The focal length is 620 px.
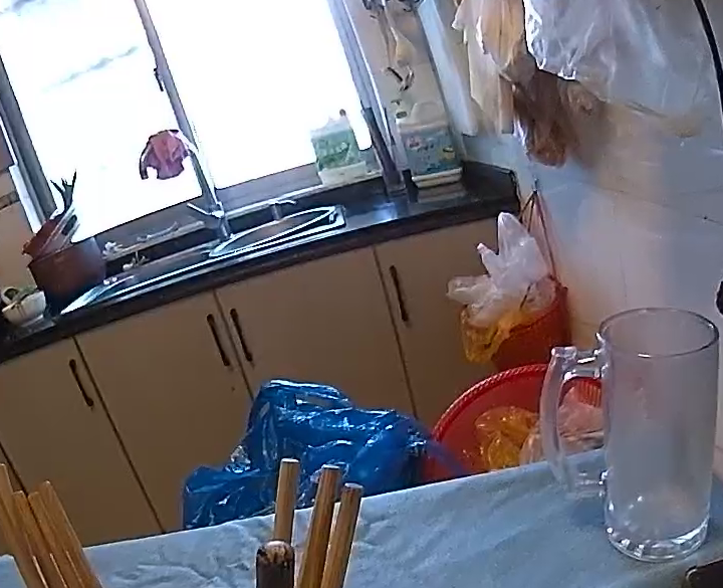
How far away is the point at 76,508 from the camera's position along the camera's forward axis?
148.5cm

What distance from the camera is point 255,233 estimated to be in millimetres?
1643

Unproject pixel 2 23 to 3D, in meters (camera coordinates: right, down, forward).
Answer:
(-1.158, -1.045, 1.762)

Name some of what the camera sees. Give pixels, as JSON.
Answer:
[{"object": "clear glass mug", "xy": [657, 448]}]

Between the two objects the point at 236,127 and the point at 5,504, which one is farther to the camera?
the point at 236,127

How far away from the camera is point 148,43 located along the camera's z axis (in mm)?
1806

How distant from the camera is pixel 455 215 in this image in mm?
1349

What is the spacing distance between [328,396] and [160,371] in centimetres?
67.1

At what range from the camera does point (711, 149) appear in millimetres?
536

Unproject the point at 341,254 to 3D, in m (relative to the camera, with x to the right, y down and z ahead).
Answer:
(-0.041, -0.086, 1.359)

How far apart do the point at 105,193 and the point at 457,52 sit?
3.974 feet

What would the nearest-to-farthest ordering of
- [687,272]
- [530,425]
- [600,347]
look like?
[600,347] → [687,272] → [530,425]

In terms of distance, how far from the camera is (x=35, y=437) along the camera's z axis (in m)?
1.421

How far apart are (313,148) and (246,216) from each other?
29.9 centimetres

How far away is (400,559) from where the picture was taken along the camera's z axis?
1.363ft

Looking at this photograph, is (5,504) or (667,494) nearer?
(5,504)

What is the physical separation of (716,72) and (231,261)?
1109mm

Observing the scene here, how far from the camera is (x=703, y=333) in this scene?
34.9 cm
